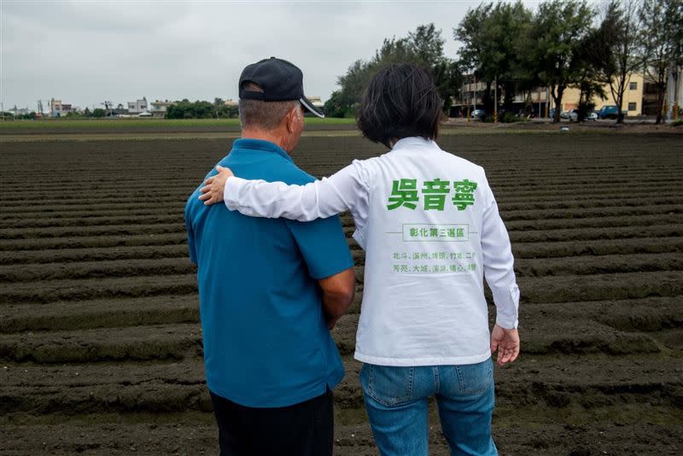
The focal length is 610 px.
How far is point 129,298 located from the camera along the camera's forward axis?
5.09m

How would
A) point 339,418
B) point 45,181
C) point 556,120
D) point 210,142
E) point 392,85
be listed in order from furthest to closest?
1. point 556,120
2. point 210,142
3. point 45,181
4. point 339,418
5. point 392,85

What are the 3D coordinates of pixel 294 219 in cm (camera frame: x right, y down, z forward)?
(-12, -2, 164)

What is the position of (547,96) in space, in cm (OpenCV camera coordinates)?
(1982, -1260, 5888)

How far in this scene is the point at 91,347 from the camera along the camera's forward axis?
4012 millimetres

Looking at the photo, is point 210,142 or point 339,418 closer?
point 339,418

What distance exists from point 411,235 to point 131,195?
9.17m

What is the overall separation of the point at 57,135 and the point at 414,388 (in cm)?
3356

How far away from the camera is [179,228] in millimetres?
7566

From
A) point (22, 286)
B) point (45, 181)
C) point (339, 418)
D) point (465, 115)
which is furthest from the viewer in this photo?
point (465, 115)

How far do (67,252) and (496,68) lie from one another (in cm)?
4298

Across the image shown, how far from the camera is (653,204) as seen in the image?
8625 mm

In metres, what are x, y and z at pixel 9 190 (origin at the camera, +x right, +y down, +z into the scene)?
(-5.92, -0.68, 10.94)

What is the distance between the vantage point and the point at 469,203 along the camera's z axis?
5.59ft

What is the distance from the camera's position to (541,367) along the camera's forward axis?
12.1ft

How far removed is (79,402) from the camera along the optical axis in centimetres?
334

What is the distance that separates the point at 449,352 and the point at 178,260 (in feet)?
15.8

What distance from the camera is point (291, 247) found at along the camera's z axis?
5.52 ft

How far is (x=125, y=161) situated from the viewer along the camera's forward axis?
15867 mm

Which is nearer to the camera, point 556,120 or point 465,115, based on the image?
point 556,120

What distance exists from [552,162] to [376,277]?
43.5 feet

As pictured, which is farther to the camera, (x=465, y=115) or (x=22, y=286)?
(x=465, y=115)

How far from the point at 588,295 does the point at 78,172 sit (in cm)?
1177
